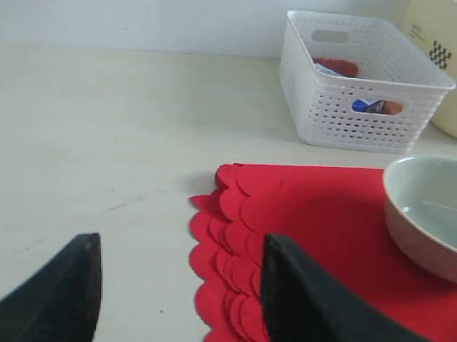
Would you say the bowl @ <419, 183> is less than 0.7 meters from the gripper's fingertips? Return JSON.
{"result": true}
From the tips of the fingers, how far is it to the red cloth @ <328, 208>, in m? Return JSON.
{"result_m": 0.302}
